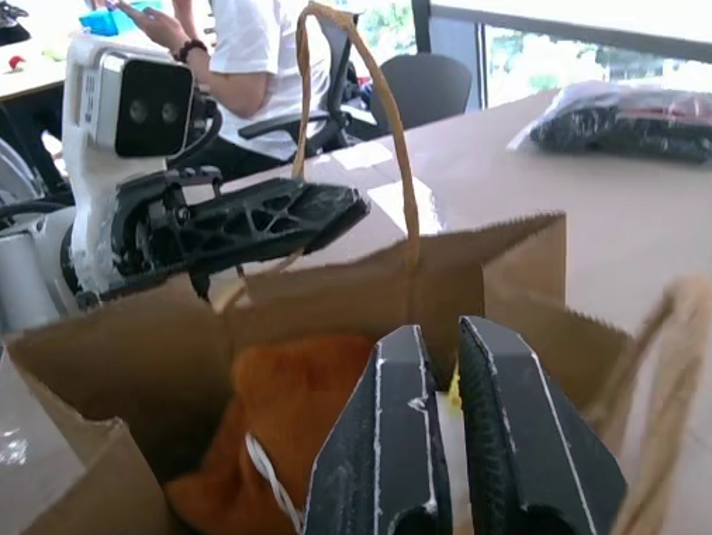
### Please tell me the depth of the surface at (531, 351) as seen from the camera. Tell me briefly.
Estimated at 7.8 cm.

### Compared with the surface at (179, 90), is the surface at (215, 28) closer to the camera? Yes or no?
no

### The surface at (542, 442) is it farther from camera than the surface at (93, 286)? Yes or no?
no

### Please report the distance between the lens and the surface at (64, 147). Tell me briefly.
23.6 cm.

